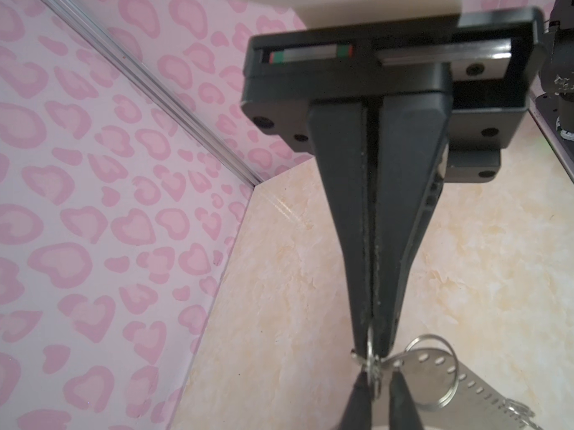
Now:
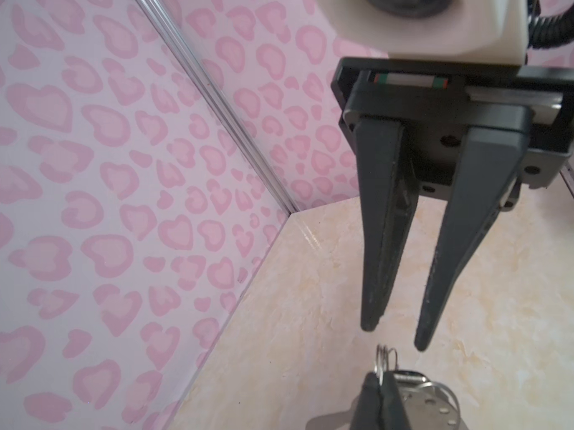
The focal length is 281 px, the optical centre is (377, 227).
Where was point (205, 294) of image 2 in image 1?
[182, 284]
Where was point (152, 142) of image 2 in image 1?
[76, 135]
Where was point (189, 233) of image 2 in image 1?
[148, 226]
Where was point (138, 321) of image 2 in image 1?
[117, 323]
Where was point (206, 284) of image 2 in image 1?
[180, 274]
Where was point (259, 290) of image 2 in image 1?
[237, 268]
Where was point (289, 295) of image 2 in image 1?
[268, 265]
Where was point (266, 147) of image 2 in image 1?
[211, 120]
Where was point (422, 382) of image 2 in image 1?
moved
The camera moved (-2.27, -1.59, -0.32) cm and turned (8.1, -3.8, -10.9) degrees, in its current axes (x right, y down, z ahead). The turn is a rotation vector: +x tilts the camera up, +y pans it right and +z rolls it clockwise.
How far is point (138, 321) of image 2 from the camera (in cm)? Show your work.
In image 1: (117, 323)
Lens distortion: small, but non-square pixels can throw off triangulation
Depth by eye ≈ 50.4 cm
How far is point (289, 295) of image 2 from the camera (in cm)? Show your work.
In image 1: (268, 265)
Lens distortion: small
With the camera's turn undone = (268, 265) rotated by (-8.1, 3.8, 10.9) degrees = (278, 285)
Shift in x = 278 - 289 = -11 px
Pixels from centre = 278 - 377 = -99 px
Depth = (focal length × move right - pixels from centre × move ahead) / shift = (281 × (-2.27) - (-99) × (-0.32)) / (-11) = (-637.87 - 31.68) / (-11) = -669.55 / (-11) = 60.9 cm
